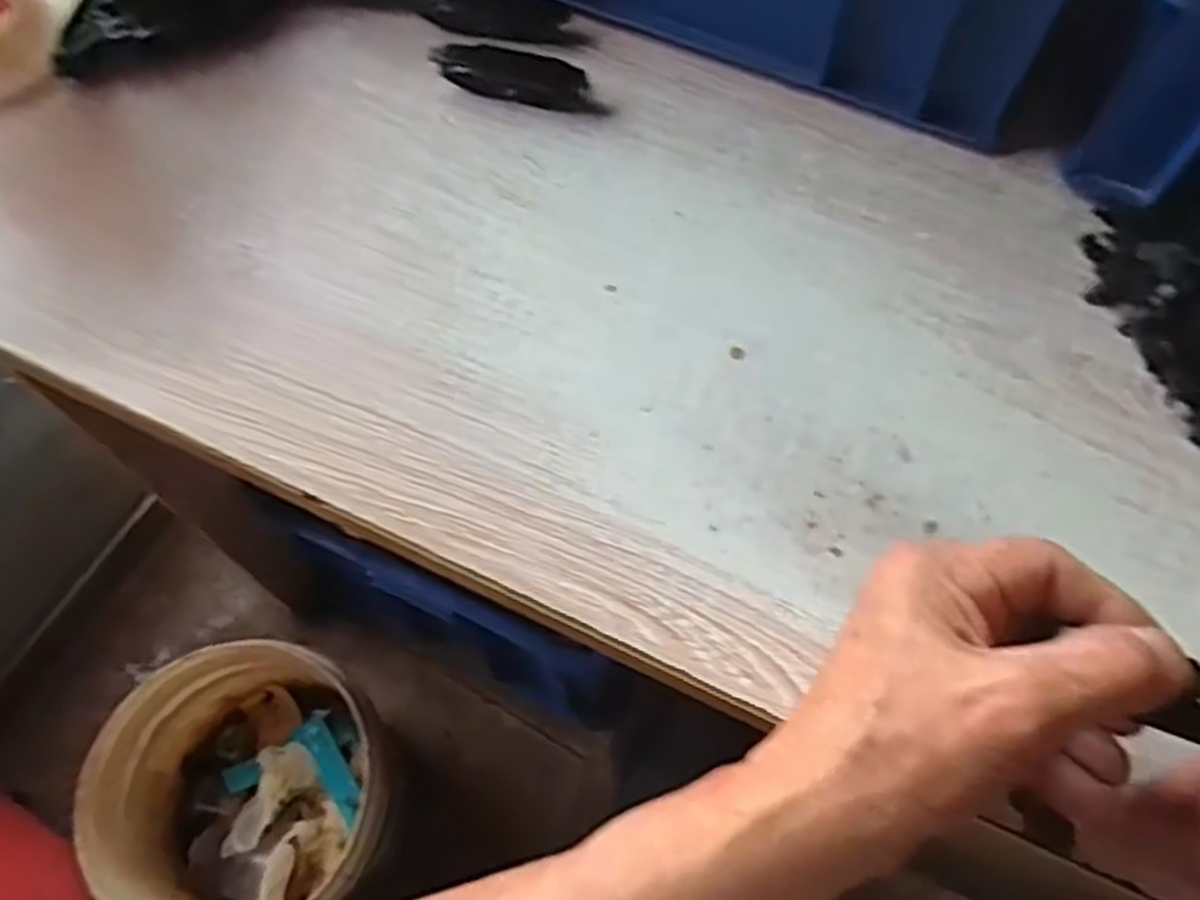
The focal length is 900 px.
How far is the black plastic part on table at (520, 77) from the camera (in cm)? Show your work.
Opposite edges: (432, 59), (589, 91)
Physical size ≈ 8.1 cm
Apparent size = √((589 - 432)² + (91 - 59)²) = 160 px
Depth = focal length × physical size / apparent size = 900 × 8.1 / 160 = 45.6 cm
